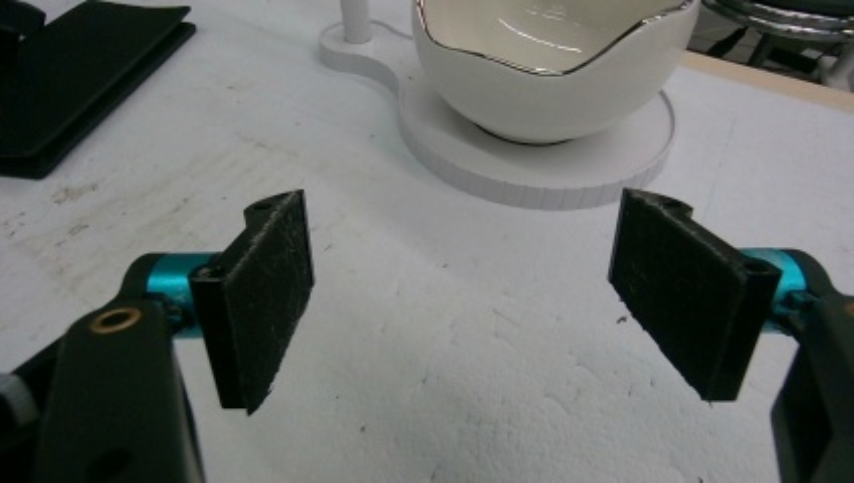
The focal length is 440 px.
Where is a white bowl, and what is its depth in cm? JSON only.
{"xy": [526, 73], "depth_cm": 18.1}
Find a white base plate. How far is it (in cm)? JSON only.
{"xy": [571, 176], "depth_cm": 22.5}
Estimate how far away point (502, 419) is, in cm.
15.7
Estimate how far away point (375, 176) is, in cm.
24.3
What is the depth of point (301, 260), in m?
0.108
